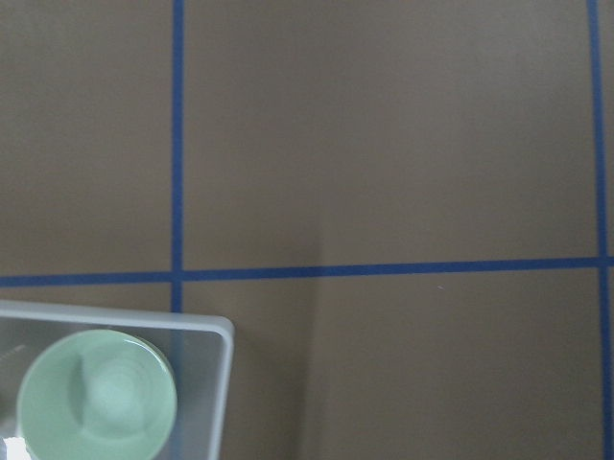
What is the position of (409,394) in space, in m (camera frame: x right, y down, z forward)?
(0.092, 0.147, 0.406)

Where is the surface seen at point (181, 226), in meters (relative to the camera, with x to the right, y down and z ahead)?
(-0.112, -0.005, 0.399)

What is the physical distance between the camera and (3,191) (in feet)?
1.279

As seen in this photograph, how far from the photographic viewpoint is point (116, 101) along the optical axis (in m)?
0.399

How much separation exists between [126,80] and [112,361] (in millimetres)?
249

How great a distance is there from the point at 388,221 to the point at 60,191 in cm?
29.3

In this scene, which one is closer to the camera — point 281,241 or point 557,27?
point 281,241

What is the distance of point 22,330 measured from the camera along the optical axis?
1.264 ft

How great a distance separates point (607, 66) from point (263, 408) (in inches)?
18.16

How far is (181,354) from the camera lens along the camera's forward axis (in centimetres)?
39.3

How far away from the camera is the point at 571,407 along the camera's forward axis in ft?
1.362

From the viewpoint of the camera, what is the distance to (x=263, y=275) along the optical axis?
40.2cm

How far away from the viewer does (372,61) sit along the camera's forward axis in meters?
0.416

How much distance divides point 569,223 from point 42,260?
482mm

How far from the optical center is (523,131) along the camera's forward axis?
423 mm

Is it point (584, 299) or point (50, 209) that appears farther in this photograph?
point (584, 299)

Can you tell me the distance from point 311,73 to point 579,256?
0.306 m

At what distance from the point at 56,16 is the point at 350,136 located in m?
0.286

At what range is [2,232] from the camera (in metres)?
0.388

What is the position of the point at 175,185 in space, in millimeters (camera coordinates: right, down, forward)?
(-119, -42, 400)
